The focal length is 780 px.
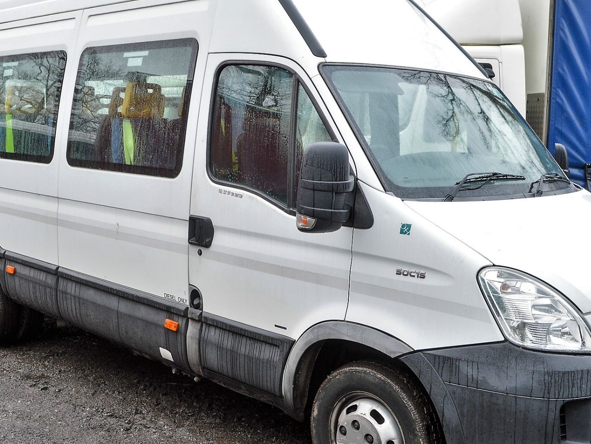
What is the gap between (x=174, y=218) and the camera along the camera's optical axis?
4.53m

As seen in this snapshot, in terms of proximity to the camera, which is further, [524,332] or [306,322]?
[306,322]

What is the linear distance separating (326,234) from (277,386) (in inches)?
34.1

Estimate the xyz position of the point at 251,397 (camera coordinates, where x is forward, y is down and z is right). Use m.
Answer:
(4.37, 0.98, -0.25)

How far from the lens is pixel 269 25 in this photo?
4069mm

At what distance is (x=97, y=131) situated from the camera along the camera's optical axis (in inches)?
204

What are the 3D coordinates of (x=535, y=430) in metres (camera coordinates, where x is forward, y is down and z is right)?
(3.20, 0.86, 0.99)

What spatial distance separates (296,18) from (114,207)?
178cm

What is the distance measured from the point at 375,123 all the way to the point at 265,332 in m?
1.22

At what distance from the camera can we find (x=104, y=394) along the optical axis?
5.42 m

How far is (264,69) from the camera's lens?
161 inches

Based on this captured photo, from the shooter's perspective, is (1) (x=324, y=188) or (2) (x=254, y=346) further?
(2) (x=254, y=346)

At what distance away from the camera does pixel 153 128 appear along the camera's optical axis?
4716 mm

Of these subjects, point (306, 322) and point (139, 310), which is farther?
point (139, 310)

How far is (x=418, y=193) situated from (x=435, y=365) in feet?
2.61

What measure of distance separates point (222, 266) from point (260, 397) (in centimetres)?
73

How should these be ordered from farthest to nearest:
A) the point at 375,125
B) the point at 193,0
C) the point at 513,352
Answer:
1. the point at 193,0
2. the point at 375,125
3. the point at 513,352

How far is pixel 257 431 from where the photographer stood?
4743mm

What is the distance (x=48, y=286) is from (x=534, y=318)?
3679mm

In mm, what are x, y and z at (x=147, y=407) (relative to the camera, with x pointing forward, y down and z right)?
(5153, 1221, -978)

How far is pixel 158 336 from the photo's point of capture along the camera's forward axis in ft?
15.4

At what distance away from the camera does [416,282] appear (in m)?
3.44

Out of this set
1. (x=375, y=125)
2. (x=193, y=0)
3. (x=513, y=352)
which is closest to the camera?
(x=513, y=352)
